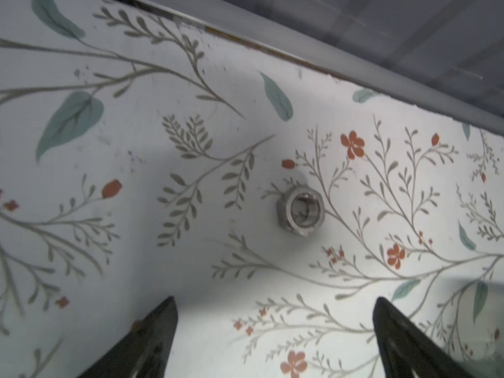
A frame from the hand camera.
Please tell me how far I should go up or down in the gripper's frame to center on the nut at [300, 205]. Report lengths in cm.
Shift 2.3 cm up.
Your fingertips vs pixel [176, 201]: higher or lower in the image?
The fingertips are lower in the image.
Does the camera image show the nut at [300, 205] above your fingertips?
Yes.
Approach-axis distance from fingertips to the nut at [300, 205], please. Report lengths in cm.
4.7 cm more.
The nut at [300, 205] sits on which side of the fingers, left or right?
From what I can see, right.
